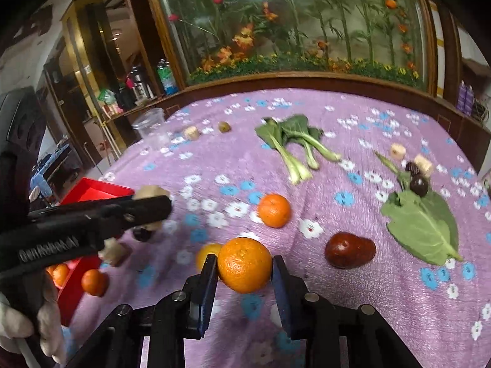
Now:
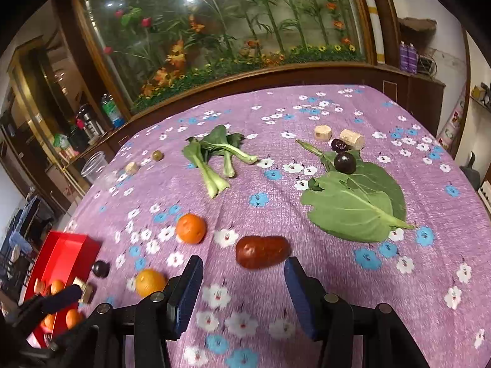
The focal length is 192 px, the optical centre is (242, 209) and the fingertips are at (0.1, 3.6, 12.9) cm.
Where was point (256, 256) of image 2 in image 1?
[349, 254]
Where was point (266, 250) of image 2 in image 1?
[359, 250]
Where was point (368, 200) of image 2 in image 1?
[436, 227]
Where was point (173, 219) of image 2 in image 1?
[247, 196]
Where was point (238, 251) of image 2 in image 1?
[332, 245]
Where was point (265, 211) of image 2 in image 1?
[350, 212]
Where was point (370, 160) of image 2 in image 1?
[435, 190]
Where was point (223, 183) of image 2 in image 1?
[306, 172]
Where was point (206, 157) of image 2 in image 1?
[284, 141]
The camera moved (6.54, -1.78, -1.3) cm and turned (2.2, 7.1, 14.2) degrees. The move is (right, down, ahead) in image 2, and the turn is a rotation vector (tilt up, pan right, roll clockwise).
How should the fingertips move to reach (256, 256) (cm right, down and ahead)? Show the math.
Match in image 1: (349, 254)
Lens distortion: too large to triangulate
Depth ≈ 15.6 cm
Right of the camera = (x - centre x) · depth / focal length = (256 - 242) · 15.6 / 192 = 1.1 cm
Down from the camera = (y - centre y) · depth / focal length = (256 - 209) · 15.6 / 192 = 3.8 cm
Offset = (right, down, depth) - fingertips = (1.1, 3.8, 15.6) - (0.1, 3.6, 12.9) = (1.0, 0.2, 2.7) cm
Between the fingers? no
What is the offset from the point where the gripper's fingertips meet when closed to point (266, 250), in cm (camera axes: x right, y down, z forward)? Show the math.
Match in image 1: (359, 250)
Lens distortion: too large to triangulate
Depth ≈ 15.6 cm
Right of the camera = (x - centre x) · depth / focal length = (266 - 242) · 15.6 / 192 = 1.9 cm
Down from the camera = (y - centre y) · depth / focal length = (250 - 209) · 15.6 / 192 = 3.3 cm
Offset = (right, down, depth) - fingertips = (1.9, 3.3, 15.6) - (0.1, 3.6, 12.9) = (1.8, -0.3, 2.7) cm
Between the fingers? no
